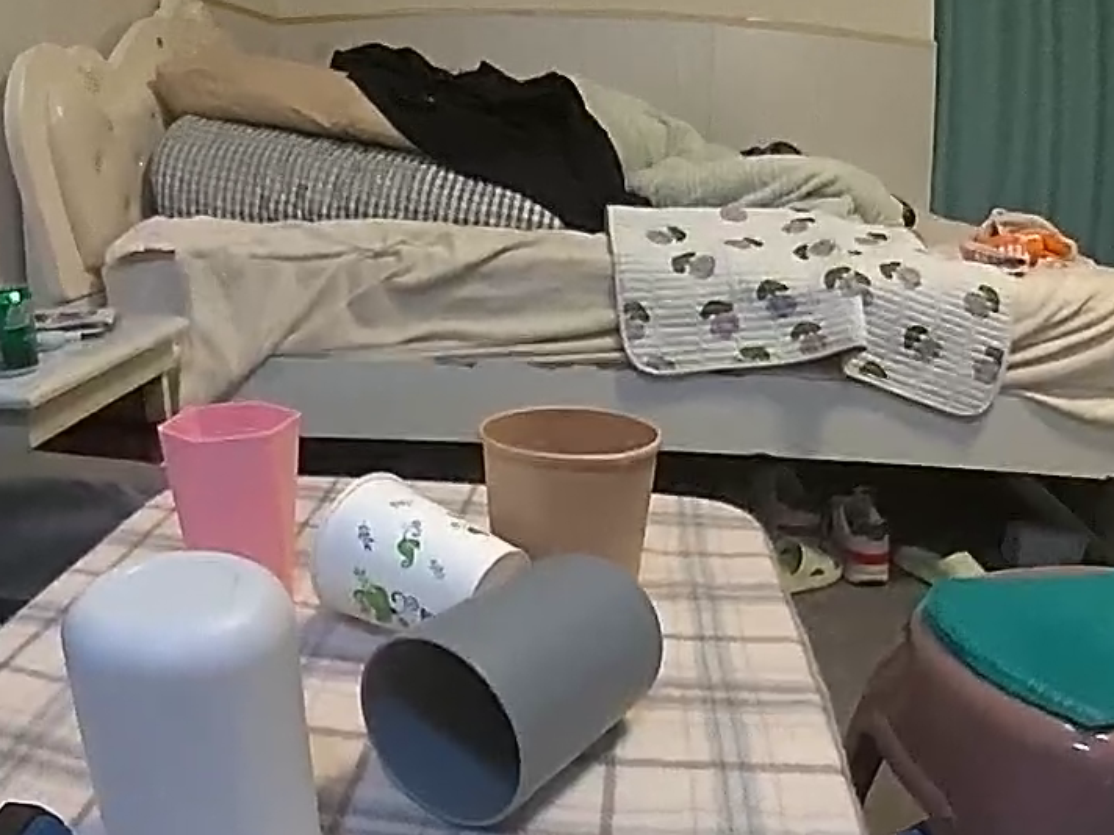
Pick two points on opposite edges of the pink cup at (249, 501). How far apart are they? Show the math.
Physical span ≈ 6.0 cm
Opposite edges: (173, 503), (295, 501)
Apparent span = √((295 - 173)² + (503 - 501)²) = 122 px
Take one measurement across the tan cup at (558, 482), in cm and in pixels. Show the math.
Physical span ≈ 7.8 cm
Opposite edges: (484, 470), (650, 497)
Apparent span = √((650 - 484)² + (497 - 470)²) = 168 px
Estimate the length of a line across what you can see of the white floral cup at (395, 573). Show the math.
Physical span ≈ 6.3 cm
Opposite edges: (366, 623), (437, 504)
Apparent span = √((437 - 366)² + (623 - 504)²) = 139 px
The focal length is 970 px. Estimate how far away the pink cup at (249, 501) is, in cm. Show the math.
Distance from the camera = focal length × physical span / apparent span = 970 × 6.0 / 122 = 47.7 cm
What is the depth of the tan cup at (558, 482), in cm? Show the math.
Distance from the camera = focal length × physical span / apparent span = 970 × 7.8 / 168 = 45.0 cm
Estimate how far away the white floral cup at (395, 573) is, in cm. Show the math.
Distance from the camera = focal length × physical span / apparent span = 970 × 6.3 / 139 = 44.0 cm
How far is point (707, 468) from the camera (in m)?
1.782
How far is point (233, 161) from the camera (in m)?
1.671
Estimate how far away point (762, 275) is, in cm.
145.7
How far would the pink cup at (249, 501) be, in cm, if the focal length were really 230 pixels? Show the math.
Distance from the camera = focal length × physical span / apparent span = 230 × 6.0 / 122 = 11.3 cm
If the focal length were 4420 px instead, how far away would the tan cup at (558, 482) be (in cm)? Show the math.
Distance from the camera = focal length × physical span / apparent span = 4420 × 7.8 / 168 = 205.2 cm
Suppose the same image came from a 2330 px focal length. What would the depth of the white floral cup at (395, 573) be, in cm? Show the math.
Distance from the camera = focal length × physical span / apparent span = 2330 × 6.3 / 139 = 105.6 cm
